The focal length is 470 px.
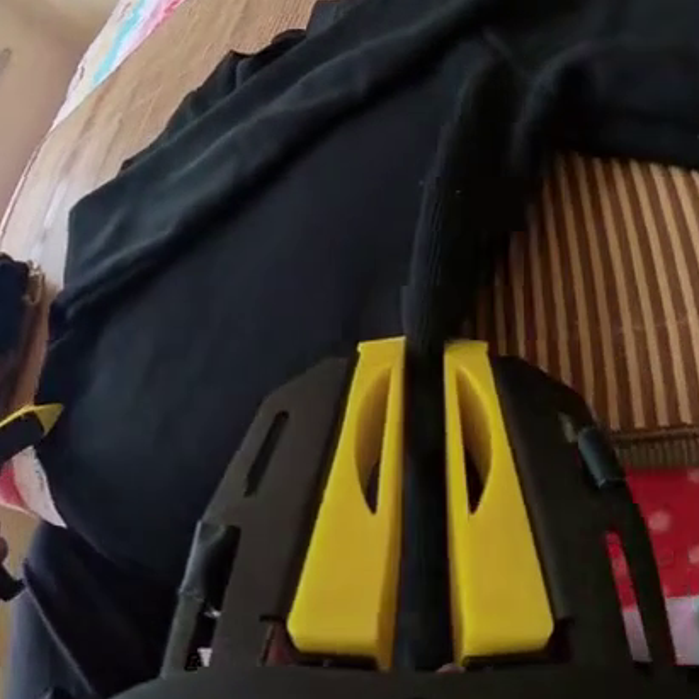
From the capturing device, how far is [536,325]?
0.202 m

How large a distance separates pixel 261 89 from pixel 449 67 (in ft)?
0.645

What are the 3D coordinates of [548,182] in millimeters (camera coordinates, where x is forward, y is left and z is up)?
(223, -101, 87)

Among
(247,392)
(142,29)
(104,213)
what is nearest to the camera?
(247,392)

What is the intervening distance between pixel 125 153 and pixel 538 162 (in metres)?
0.658

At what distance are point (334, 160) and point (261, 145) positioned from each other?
0.078 meters

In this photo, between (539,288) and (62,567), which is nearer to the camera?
(539,288)

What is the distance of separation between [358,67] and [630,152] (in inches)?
8.05

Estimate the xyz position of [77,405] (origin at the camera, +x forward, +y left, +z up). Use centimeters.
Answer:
(43.5, 27.1, -5.3)

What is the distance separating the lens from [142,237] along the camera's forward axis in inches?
17.08

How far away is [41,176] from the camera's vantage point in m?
1.074

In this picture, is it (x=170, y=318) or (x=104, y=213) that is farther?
(x=104, y=213)

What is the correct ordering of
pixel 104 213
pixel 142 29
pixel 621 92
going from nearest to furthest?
pixel 621 92 → pixel 104 213 → pixel 142 29

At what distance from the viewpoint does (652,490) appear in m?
0.156

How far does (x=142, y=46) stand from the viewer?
0.933m

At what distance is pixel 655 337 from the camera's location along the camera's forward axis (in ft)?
0.556

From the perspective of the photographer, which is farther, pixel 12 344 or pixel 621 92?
pixel 12 344

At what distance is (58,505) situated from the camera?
437 mm

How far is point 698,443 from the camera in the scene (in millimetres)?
147

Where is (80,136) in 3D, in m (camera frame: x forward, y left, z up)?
(0.937, 0.616, 0.471)

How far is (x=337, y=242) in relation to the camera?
0.287m

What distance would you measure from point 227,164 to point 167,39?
679mm

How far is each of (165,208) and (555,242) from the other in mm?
358
